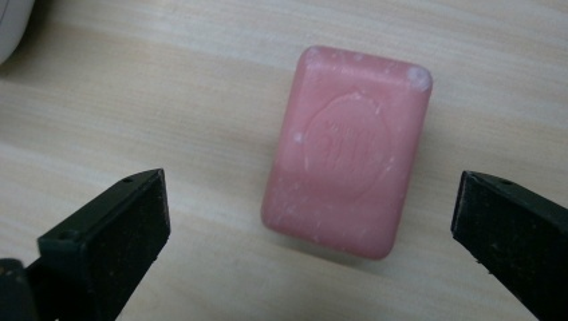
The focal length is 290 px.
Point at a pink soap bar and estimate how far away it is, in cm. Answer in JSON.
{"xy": [338, 186], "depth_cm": 10.7}
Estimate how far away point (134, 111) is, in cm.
15.2
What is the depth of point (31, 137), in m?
0.159
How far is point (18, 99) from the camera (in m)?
0.161
